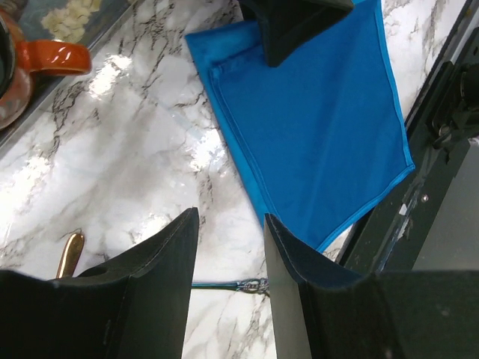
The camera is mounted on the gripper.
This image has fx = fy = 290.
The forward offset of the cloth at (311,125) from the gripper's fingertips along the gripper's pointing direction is 0.16 m.
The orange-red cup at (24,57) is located 0.13 m from the end effector's fingertips.
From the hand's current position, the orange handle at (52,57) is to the left.
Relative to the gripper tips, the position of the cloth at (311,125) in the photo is higher.
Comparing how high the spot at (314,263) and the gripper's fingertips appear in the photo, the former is lower.
